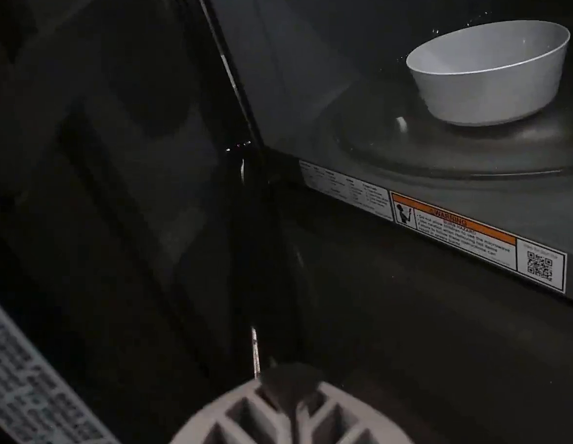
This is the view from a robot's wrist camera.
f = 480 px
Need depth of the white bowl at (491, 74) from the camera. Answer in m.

0.301 metres

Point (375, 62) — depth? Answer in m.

0.527 metres

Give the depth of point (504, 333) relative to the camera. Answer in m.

0.258 metres

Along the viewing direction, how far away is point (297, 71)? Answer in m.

0.475 metres

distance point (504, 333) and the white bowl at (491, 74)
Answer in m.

0.165 metres

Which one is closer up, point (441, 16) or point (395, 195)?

point (395, 195)

